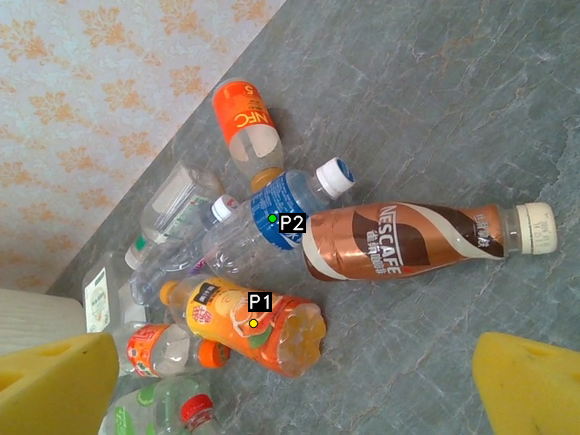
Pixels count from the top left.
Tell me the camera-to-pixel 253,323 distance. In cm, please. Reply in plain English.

It's 29.3 cm away.

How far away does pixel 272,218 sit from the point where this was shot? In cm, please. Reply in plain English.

Pixel 272,218 sits about 31.1 cm away.

